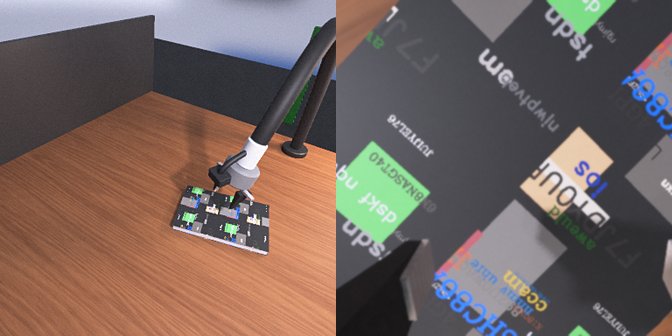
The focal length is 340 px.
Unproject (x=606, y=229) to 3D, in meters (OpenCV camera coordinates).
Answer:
(0.042, 0.025, 0.134)

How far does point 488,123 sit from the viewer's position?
0.425ft

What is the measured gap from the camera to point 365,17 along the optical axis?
0.141 meters

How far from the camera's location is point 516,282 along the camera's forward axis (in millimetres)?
138

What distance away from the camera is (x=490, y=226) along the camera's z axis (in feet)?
0.443

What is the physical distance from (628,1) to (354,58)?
0.101 metres

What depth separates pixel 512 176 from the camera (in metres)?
0.132

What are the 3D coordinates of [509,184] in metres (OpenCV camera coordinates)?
(0.003, 0.006, 0.133)

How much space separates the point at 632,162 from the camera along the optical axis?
0.130m

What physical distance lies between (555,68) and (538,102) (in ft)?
0.047

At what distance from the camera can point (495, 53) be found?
0.414ft

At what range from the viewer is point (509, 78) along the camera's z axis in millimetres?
127

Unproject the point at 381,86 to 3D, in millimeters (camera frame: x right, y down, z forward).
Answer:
(-44, -30, 129)

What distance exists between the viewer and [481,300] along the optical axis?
139mm
